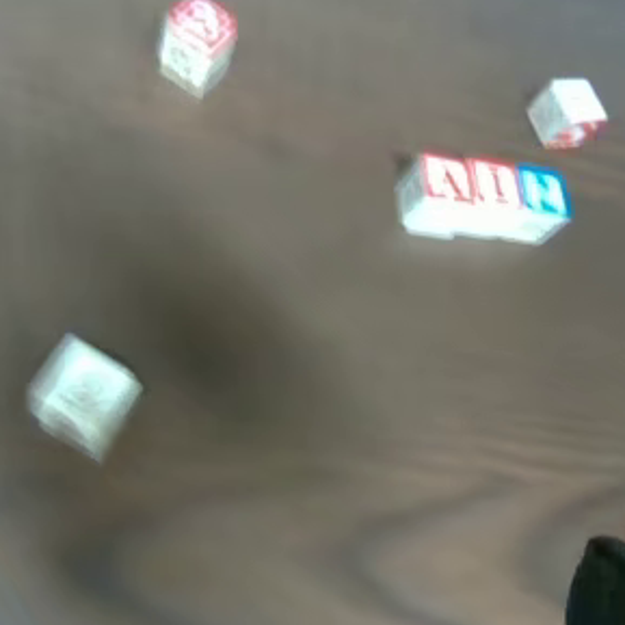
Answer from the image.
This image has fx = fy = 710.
depth reading for the block at (202, 29):
37.2cm
the block at (202, 29) breadth:
4.2cm
